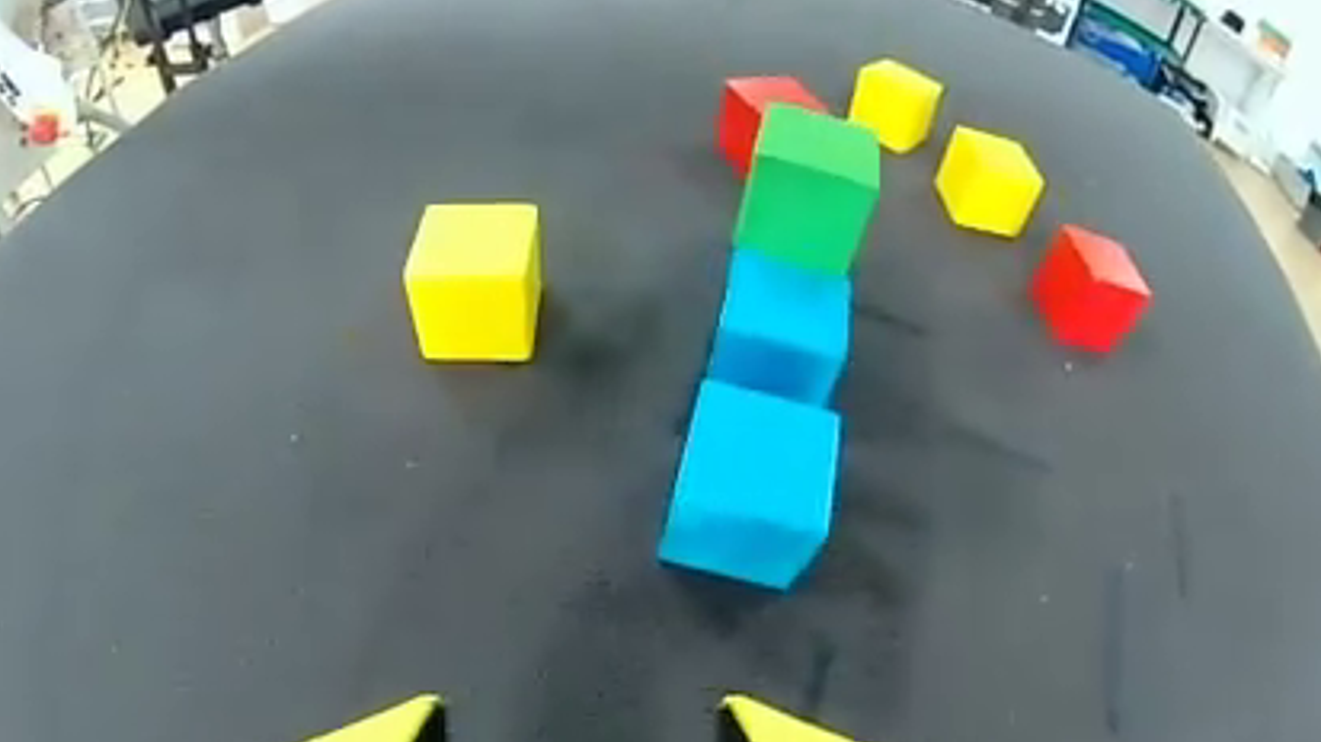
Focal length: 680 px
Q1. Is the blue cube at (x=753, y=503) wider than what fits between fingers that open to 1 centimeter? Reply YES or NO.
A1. YES.

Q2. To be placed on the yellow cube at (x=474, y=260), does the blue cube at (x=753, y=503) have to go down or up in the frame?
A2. Up.

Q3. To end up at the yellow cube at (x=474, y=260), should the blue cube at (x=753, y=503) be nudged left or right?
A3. Left.

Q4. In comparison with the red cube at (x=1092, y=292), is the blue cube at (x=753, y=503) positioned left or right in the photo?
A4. Left.

